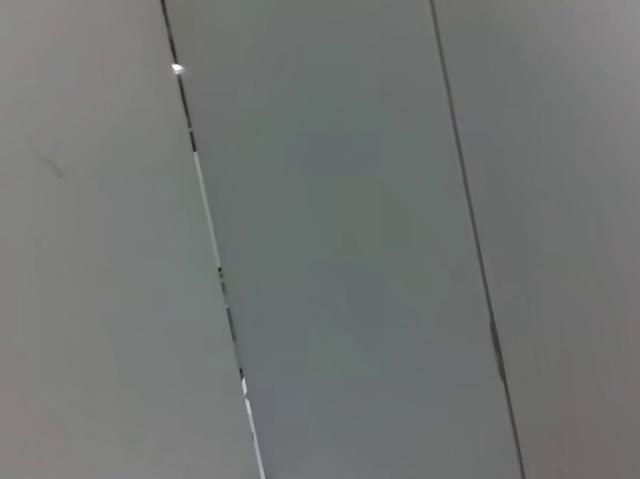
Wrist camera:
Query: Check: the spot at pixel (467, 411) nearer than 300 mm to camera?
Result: No.
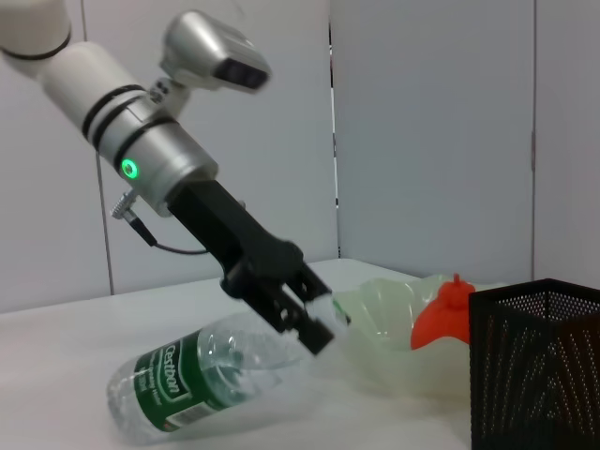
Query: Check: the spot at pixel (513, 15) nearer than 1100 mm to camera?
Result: Yes.
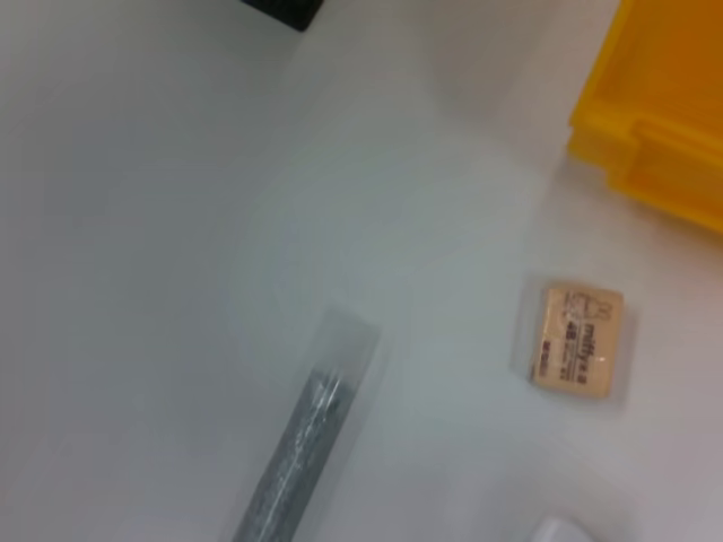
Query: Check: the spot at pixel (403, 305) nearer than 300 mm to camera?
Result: Yes.
